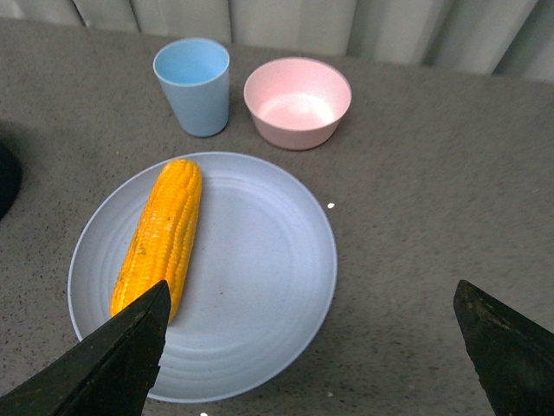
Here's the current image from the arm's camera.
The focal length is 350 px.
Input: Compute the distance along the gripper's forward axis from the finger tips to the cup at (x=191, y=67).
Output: 334 mm.
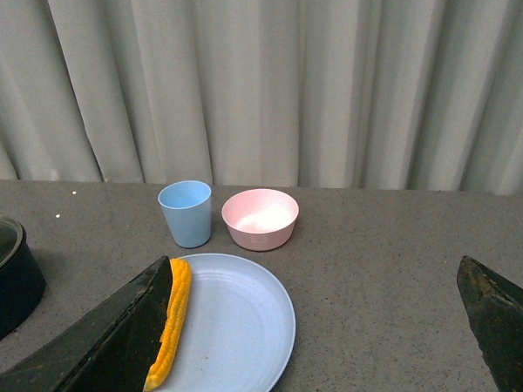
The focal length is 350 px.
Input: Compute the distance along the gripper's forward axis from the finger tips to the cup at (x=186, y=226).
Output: 331 mm.
